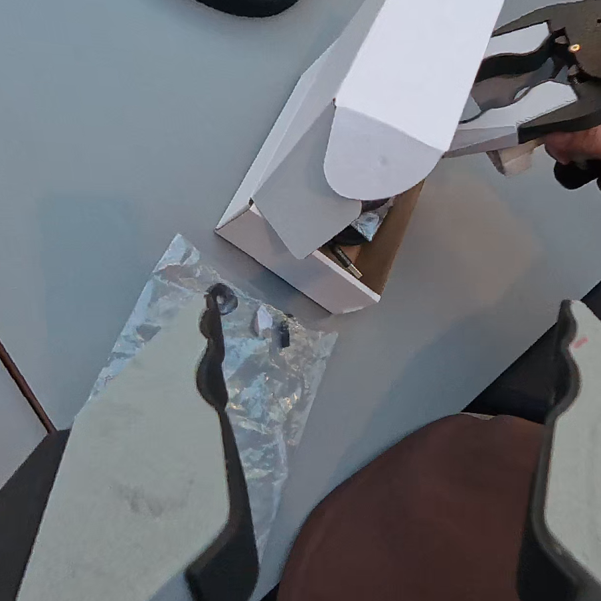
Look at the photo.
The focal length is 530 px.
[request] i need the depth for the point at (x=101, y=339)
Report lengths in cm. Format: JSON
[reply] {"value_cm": 31.9}
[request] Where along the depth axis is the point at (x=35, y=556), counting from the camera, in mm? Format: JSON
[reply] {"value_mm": 72}
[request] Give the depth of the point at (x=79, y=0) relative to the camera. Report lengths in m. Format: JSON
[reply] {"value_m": 0.352}
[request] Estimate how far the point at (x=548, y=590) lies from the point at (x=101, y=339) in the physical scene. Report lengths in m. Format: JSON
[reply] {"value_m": 0.292}
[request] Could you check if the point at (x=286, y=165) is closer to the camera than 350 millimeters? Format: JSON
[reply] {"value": true}
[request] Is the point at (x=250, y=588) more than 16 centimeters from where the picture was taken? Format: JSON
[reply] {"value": false}
